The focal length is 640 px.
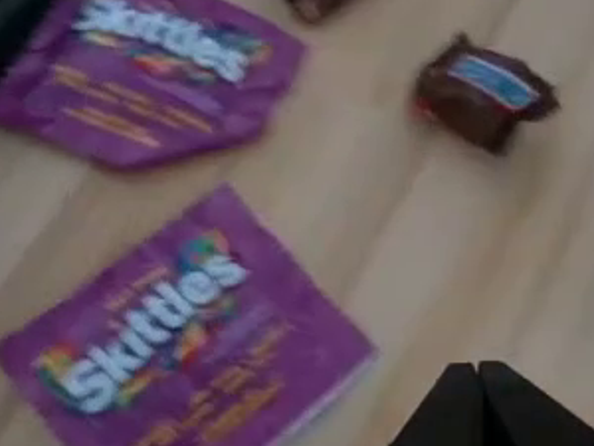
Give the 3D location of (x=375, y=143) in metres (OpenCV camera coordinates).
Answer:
(0.027, -0.027, 0.221)

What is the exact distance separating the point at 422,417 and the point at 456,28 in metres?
0.191

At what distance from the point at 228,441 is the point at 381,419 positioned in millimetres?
45

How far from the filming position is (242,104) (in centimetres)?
22.3

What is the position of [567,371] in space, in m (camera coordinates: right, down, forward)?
(0.085, 0.047, 0.189)

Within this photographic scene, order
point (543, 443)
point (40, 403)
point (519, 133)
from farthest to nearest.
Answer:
point (519, 133) > point (40, 403) > point (543, 443)

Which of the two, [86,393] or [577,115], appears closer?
[86,393]

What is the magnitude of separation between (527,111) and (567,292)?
0.197 feet

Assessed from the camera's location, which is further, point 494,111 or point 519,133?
point 519,133

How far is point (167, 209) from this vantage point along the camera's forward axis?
0.215 metres

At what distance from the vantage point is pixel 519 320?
196mm

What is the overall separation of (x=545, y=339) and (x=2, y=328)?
0.539ft

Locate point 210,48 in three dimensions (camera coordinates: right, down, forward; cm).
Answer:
(-2.7, -5.7, 22.6)

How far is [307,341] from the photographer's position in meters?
0.195

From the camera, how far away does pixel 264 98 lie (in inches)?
8.88

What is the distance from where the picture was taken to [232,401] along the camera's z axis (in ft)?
0.621

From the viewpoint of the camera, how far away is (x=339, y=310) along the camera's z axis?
0.655 feet

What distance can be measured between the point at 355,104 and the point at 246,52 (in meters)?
0.040

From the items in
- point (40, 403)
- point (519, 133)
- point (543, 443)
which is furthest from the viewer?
point (519, 133)

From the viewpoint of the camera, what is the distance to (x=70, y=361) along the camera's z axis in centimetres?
19.3

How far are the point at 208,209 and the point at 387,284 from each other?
0.061m

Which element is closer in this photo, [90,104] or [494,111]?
[494,111]

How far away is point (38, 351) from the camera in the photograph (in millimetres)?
193
